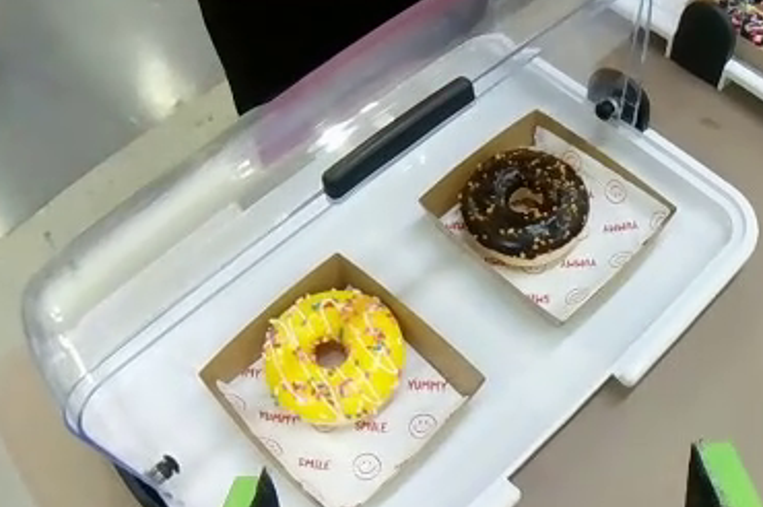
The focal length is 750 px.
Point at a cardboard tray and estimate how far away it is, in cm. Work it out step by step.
Position in the image: (438, 200)
Edge pixels: (477, 150), (623, 273)
Span in the image = sqrt((623 - 477)^2 + (273 - 150)^2) = 191 px
Actual span: about 14.5 cm
Depth = focal length * actual span / span in the image = 750 * 14.5 / 191 = 56.9 cm
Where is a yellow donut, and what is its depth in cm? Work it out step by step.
Position in the image: (328, 396)
Edge pixels: (264, 356), (405, 356)
Span in the image = 405 - 264 = 141 px
Actual span: about 9.2 cm
Depth = focal length * actual span / span in the image = 750 * 9.2 / 141 = 48.9 cm
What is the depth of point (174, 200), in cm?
37.0
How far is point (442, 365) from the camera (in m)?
0.49
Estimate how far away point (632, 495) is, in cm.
45.4
